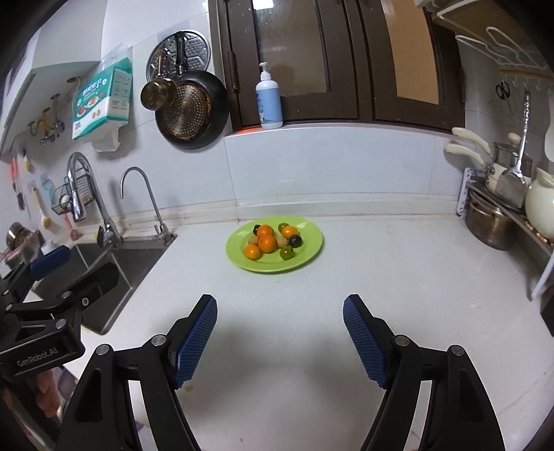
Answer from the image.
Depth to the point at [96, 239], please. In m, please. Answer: approx. 0.689 m
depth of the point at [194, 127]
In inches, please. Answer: approx. 18.0 in
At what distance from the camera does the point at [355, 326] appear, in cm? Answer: approx. 9.6 cm
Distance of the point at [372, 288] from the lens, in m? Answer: approx. 0.352 m
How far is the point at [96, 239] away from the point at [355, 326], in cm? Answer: approx. 104.2 cm
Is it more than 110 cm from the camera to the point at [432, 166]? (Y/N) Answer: N
